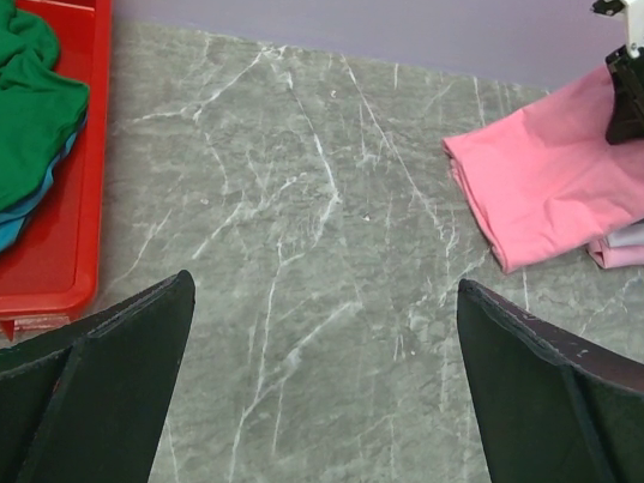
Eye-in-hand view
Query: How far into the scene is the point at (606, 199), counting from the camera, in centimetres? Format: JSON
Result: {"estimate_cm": 54.6}
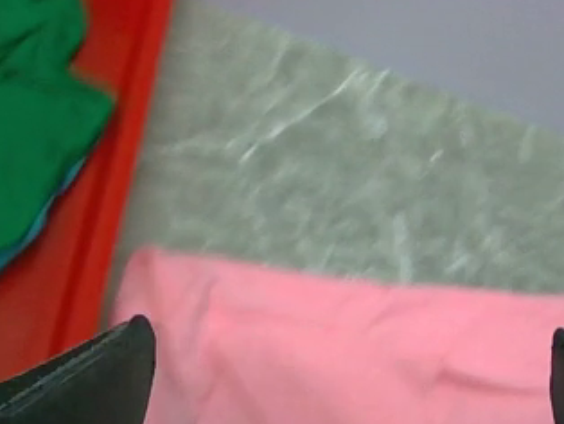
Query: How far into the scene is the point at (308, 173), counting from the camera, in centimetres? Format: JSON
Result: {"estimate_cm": 60.0}
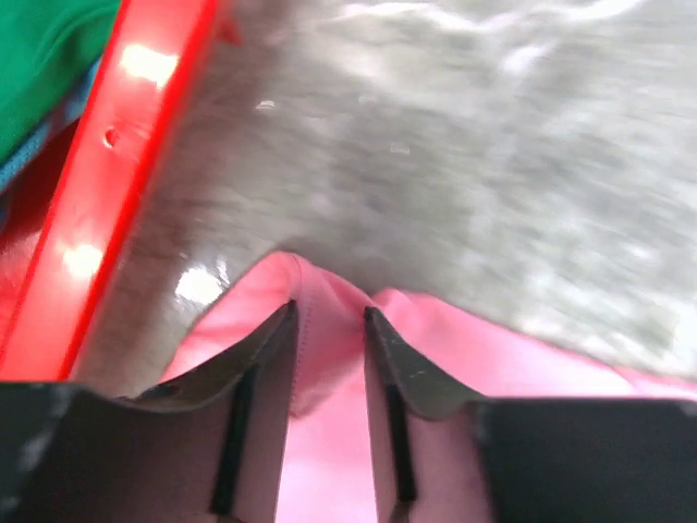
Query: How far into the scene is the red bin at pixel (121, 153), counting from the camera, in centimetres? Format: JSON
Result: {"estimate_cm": 7.7}
